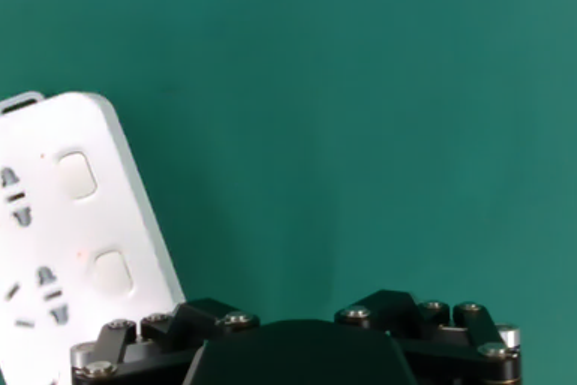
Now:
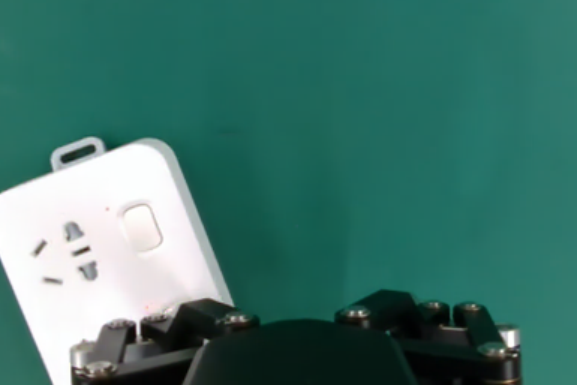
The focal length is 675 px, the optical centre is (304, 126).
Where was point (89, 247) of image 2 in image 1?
[23, 193]
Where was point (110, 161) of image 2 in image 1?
[47, 109]
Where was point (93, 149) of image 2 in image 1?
[34, 101]
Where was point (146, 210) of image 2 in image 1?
[80, 158]
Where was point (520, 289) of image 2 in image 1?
[452, 252]
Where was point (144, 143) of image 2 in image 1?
[82, 94]
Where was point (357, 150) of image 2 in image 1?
[294, 112]
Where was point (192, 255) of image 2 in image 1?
[125, 204]
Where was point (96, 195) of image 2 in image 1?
[33, 142]
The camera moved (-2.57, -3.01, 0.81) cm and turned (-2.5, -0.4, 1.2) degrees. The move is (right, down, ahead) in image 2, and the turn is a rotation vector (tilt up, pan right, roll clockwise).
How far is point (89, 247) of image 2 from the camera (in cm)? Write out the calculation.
In image 1: (23, 193)
Lens distortion: small
Without the rotation = (23, 193) rotated by (2.5, 0.4, -1.2) degrees = (31, 169)
Parallax in y = 169 - 247 = -78 px
Pixels from centre = 169 - 126 = 43 px
Depth = (focal length * move down - pixels from centre * move ahead) / parallax = (675 * (-3.01) - 43 * 0.81) / (-78) = (-2031.75 - 34.83) / (-78) = -2066.58 / (-78) = 26.5 cm
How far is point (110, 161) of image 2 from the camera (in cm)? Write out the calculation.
In image 1: (47, 109)
Lens distortion: small
Without the rotation = (47, 109) rotated by (2.5, 0.4, -1.2) degrees = (51, 85)
Parallax in y = 85 - 161 = -76 px
Pixels from centre = 85 - 126 = -41 px
Depth = (focal length * move down - pixels from centre * move ahead) / parallax = (675 * (-3.01) - (-41) * 0.81) / (-76) = (-2031.75 - (-33.21)) / (-76) = -1998.54 / (-76) = 26.3 cm
